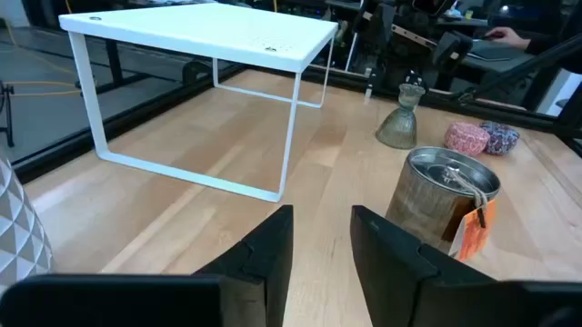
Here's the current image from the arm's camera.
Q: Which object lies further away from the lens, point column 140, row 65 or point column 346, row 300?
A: point column 140, row 65
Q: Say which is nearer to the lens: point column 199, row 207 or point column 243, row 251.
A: point column 243, row 251
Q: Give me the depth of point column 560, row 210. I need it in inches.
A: about 15.3 in
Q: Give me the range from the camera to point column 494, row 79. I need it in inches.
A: about 26.1 in
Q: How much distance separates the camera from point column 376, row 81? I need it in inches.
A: about 27.6 in
